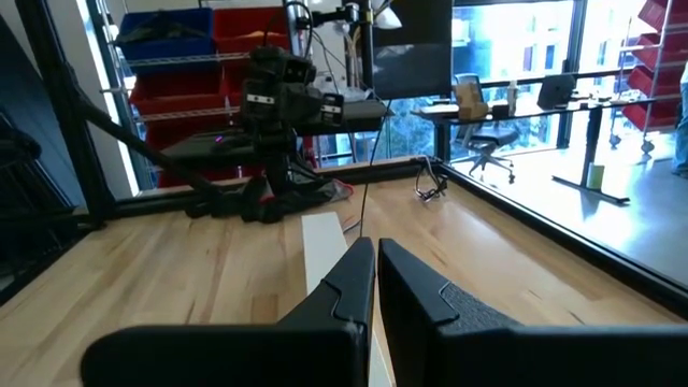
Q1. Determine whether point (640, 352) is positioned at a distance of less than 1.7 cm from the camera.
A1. No.

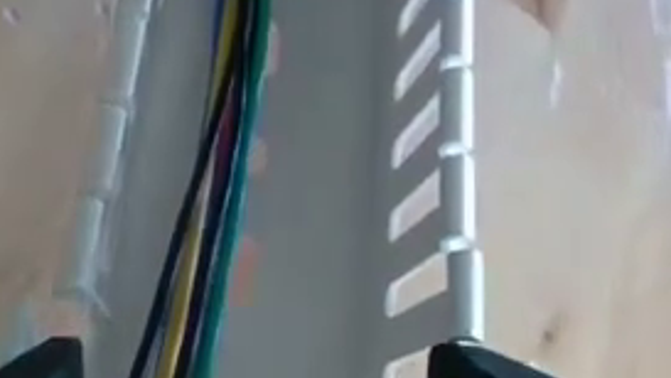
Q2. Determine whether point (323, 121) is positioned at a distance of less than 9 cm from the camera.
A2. No.

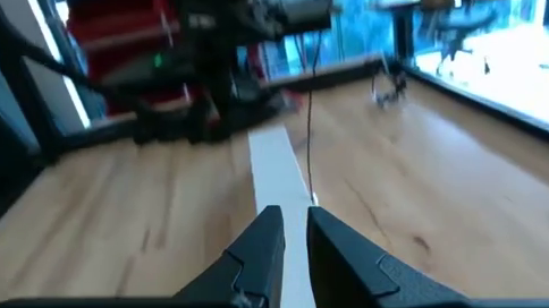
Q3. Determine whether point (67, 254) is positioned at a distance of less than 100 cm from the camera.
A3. Yes.

